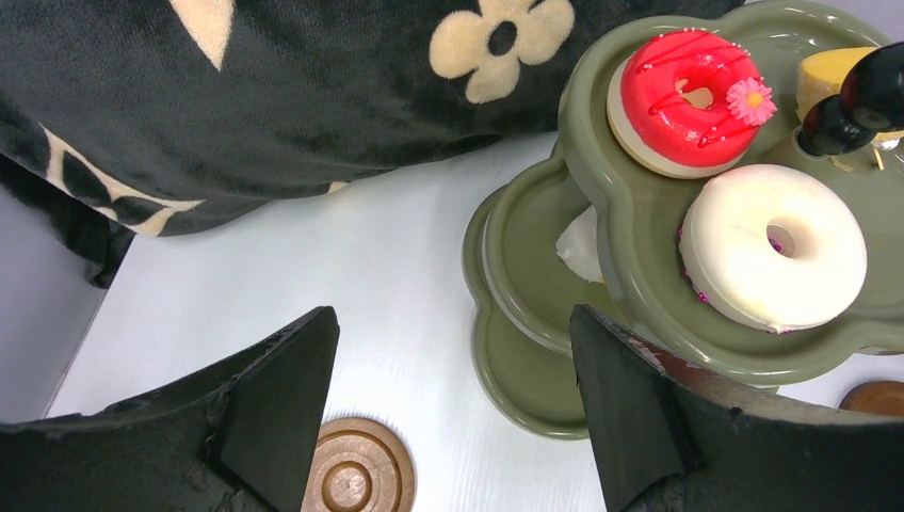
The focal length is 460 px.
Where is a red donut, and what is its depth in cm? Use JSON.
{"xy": [685, 139], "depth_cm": 18.8}
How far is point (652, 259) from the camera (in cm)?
19.3
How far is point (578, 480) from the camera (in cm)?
39.3
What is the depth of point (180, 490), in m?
0.065
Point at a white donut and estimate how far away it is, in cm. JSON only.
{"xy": [763, 205], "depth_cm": 17.9}
